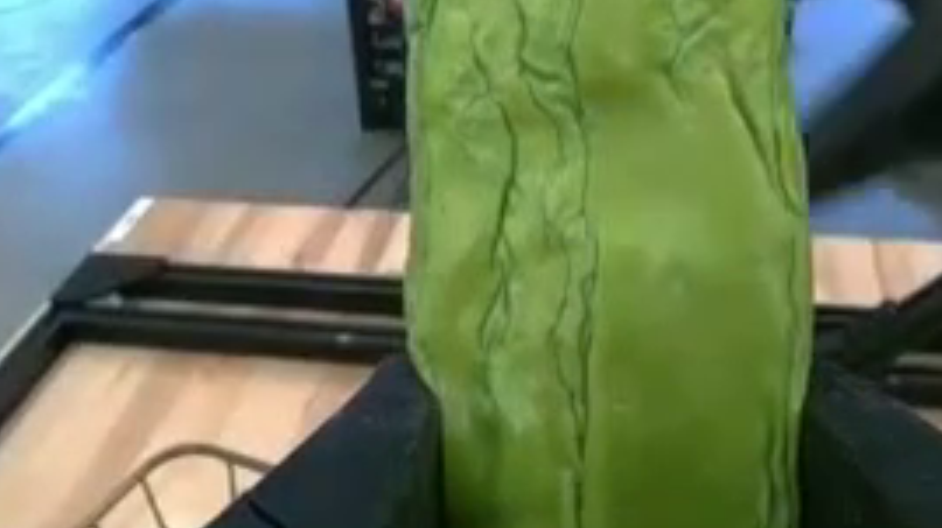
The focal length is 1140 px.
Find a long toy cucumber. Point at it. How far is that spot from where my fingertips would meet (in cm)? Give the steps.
Where the fingertips would meet: at (589, 413), depth ≈ 11.0 cm
Long toy cucumber: at (614, 239), depth ≈ 9.1 cm
Forward = object depth - fingertip depth = 9.1 - 11.0 = -1.9 cm
Right of the fingertips ≈ 0.0 cm
Down from the fingertips ≈ -1.7 cm
Distance = √(forward² + right² + down²) = √((-1.9)² + 0.0² + (-1.7)²) = 2.5 cm
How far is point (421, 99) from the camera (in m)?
0.099
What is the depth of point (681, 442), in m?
0.090
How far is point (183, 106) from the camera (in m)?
3.186
